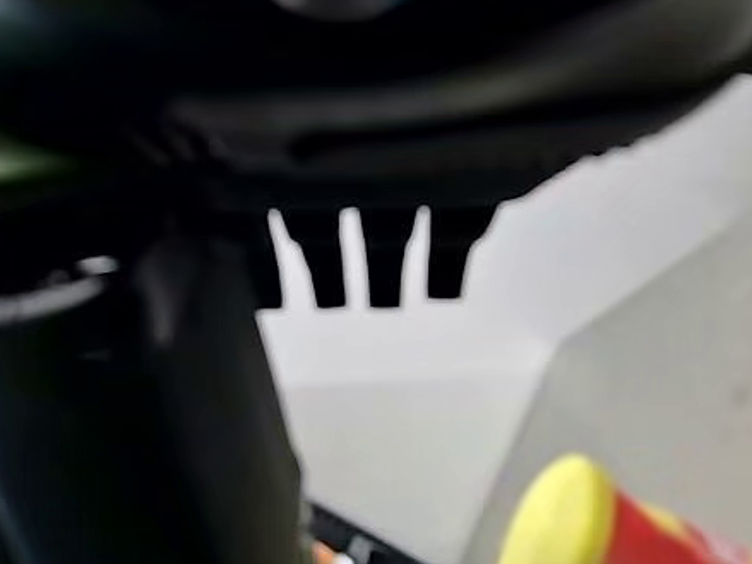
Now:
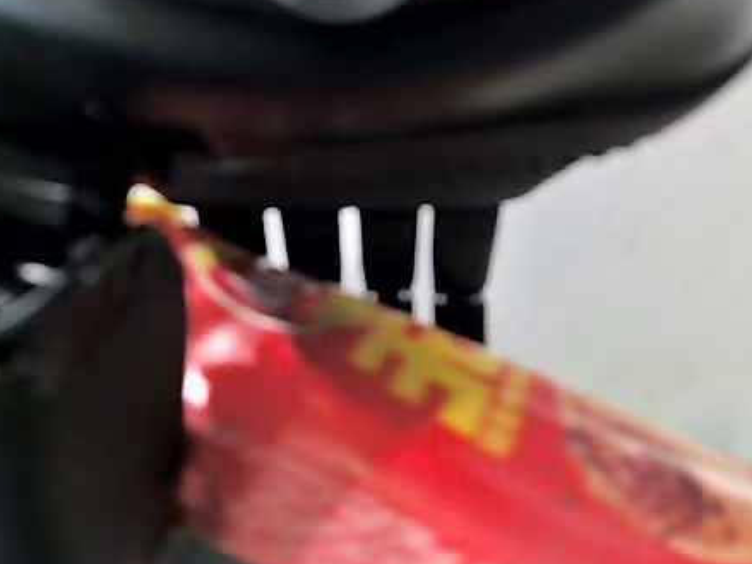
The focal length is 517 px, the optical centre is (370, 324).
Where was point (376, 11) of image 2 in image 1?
moved
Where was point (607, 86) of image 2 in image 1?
on the gripper
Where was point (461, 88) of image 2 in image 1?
on the gripper
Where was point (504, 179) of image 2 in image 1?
on the gripper
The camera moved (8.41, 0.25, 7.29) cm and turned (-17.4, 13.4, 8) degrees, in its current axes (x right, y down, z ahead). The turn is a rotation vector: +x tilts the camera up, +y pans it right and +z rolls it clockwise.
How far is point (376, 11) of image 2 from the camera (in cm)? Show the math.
Same point in image 1: it moved, so can't triangulate
Estimated depth ~ 4.8 cm
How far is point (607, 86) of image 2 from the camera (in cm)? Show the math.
Same point in image 1: it moves with the camera, so can't triangulate
Estimated depth ~ 5.5 cm
